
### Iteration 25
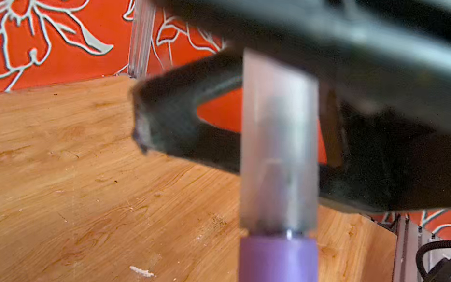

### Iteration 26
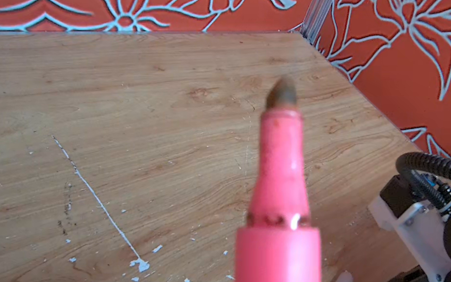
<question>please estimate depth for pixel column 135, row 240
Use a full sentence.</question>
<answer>Pixel column 135, row 240 is at a depth of 323 mm.</answer>
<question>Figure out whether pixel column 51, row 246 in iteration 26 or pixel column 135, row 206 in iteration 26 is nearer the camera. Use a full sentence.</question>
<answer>Of pixel column 135, row 206 in iteration 26 and pixel column 51, row 246 in iteration 26, the lower depth value goes to pixel column 51, row 246 in iteration 26.</answer>
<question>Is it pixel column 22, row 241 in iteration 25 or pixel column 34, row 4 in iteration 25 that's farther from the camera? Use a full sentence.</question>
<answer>Of pixel column 22, row 241 in iteration 25 and pixel column 34, row 4 in iteration 25, the more remote from the camera is pixel column 34, row 4 in iteration 25.</answer>
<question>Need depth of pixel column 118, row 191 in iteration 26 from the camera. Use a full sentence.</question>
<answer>The camera sees pixel column 118, row 191 in iteration 26 at a depth of 357 mm.</answer>
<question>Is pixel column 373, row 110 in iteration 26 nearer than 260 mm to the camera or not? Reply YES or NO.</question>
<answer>NO</answer>
